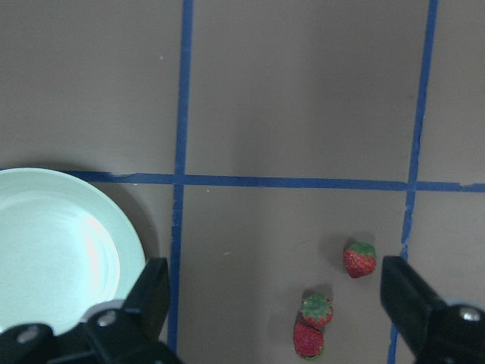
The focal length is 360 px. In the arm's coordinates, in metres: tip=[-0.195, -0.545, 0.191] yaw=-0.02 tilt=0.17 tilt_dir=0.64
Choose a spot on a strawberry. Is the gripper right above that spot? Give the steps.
Strawberry: at (359, 255)
Going straight down, the gripper lands at: (238, 200)
Gap right in the picture ≈ 0.116 m
Gap up in the picture ≈ -0.055 m
Picture right, in the arm's axes = (cos(yaw), sin(yaw)) = (cos(-0.02), sin(-0.02)) = (1.000, -0.020)
Picture up, in the arm's axes = (-sin(yaw), cos(yaw)) = (0.020, 1.000)
Move = gap right * picture right + gap up * picture up = 0.116 * (1.000, -0.020) + (-0.055) * (0.020, 1.000) = (0.115, -0.057) m
Target = tip + move = (-0.195, -0.545) + (0.115, -0.057) = (-0.080, -0.602) m
Distance to move = sqrt(0.115^2 + (-0.057)^2) = 0.128 m
Lined up (within 0.02 m)? 0.128 >= 0.02, so no
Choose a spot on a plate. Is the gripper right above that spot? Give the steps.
Plate: at (71, 252)
Going straight down, the gripper lands at: (238, 200)
Gap right in the picture ≈ -0.158 m
Gap up in the picture ≈ -0.042 m
Picture right, in the arm's axes = (cos(yaw), sin(yaw)) = (cos(-0.02), sin(-0.02)) = (1.000, -0.020)
Picture up, in the arm's axes = (-sin(yaw), cos(yaw)) = (0.020, 1.000)
Move = gap right * picture right + gap up * picture up = -0.158 * (1.000, -0.020) + (-0.042) * (0.020, 1.000) = (-0.159, -0.039) m
Target = tip + move = (-0.195, -0.545) + (-0.159, -0.039) = (-0.354, -0.584) m
Distance to move = sqrt((-0.159)^2 + (-0.039)^2) = 0.164 m
Lined up (within 0.02 m)? 0.164 >= 0.02, so no
